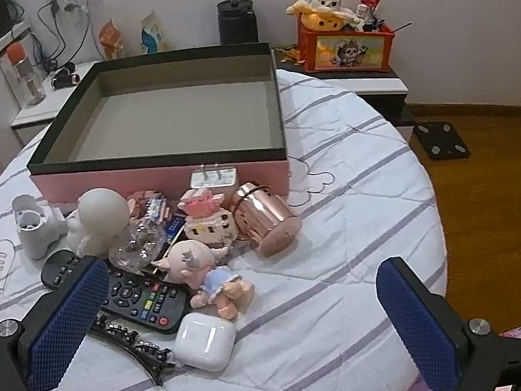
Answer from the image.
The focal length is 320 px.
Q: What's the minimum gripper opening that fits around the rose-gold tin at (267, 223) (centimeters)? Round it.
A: 4 centimeters
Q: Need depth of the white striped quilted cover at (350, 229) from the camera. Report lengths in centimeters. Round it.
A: 28 centimeters
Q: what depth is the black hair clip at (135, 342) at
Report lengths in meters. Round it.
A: 0.22 meters
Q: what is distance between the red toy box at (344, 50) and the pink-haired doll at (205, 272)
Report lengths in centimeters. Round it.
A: 99 centimeters
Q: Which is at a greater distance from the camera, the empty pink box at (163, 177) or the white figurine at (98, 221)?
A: the empty pink box
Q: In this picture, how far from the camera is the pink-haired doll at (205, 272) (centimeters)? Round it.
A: 24 centimeters
